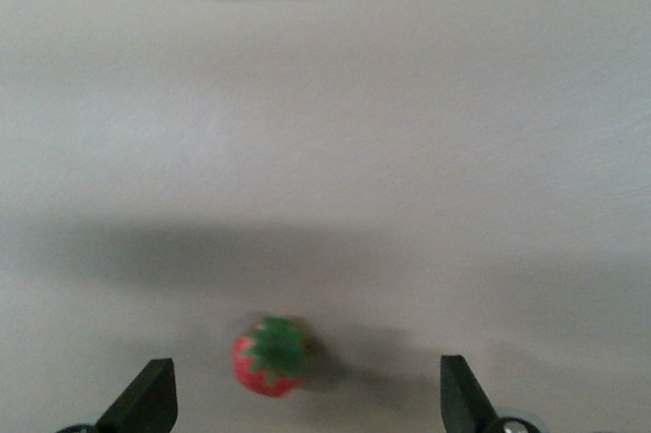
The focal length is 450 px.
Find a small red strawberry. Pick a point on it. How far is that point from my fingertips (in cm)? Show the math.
Where the fingertips would meet: at (308, 363), depth ~ 16.4 cm
Small red strawberry: at (269, 354), depth ~ 19.1 cm
Forward = object depth - fingertip depth = 19.1 - 16.4 = 2.7 cm
Right of the fingertips ~ -1.8 cm
Down from the fingertips ~ 0.6 cm
Distance = sqrt(forward**2 + right**2 + down**2) = sqrt(2.7**2 + (-1.8)**2 + 0.6**2) = 3.3 cm
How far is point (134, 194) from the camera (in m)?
0.22
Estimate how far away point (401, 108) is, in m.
0.20
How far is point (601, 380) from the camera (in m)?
0.18
